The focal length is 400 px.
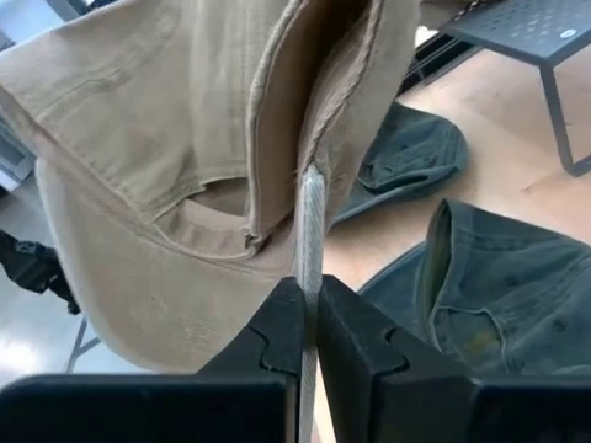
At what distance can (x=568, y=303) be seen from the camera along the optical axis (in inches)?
12.17

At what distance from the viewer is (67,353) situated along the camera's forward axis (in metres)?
2.478

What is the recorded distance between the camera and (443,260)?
0.365 metres

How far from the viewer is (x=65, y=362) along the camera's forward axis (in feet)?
7.943

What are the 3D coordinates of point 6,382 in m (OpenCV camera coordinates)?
(-2.022, 1.126, 2.590)

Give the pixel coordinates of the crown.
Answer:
(143,211)

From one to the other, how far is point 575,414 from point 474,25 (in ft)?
1.506

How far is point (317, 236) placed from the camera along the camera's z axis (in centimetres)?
9.5

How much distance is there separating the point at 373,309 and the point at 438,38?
2.322ft

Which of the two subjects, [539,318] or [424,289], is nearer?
[539,318]

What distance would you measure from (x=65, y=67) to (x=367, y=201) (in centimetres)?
39.6

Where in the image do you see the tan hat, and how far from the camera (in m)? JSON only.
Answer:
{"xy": [304, 234], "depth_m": 0.096}

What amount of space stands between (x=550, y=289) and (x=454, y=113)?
0.312 metres

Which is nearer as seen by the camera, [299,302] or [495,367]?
[299,302]

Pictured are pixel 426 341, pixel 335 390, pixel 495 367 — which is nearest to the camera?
pixel 335 390

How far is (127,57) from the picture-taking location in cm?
17.4

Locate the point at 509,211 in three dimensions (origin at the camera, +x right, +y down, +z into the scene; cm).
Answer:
(21.3, -1.0, 41.1)

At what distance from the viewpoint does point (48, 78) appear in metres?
0.157

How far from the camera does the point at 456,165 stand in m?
0.454
